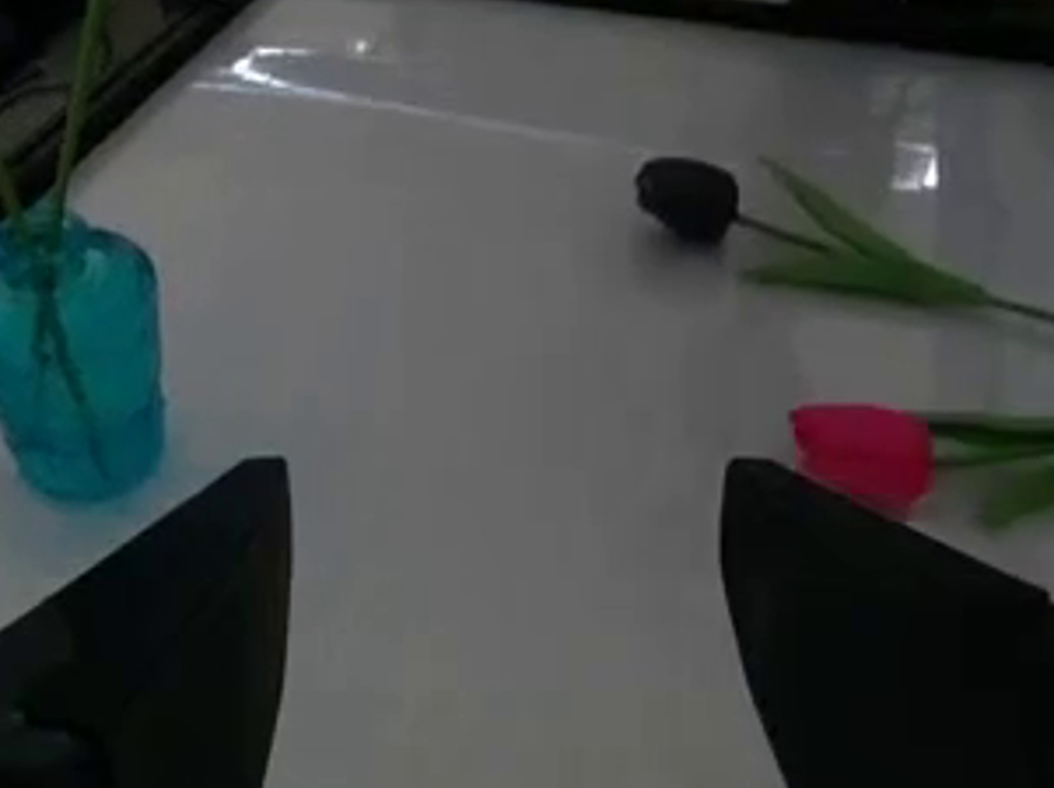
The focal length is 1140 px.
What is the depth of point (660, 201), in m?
0.510
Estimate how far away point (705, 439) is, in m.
0.429
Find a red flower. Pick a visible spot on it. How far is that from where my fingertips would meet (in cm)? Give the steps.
Where the fingertips would meet: at (516, 522), depth ≈ 11.0 cm
Red flower: at (866, 446), depth ≈ 38.2 cm
Ahead = object depth - fingertip depth = 38.2 - 11.0 = 27.2 cm
Right of the fingertips ≈ 14.4 cm
Down from the fingertips ≈ 2.2 cm
Straight-line distance = sqrt(ahead^2 + right^2 + down^2) = sqrt(27.2^2 + 14.4^2 + 2.2^2) = 30.9 cm
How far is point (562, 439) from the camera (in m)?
0.431
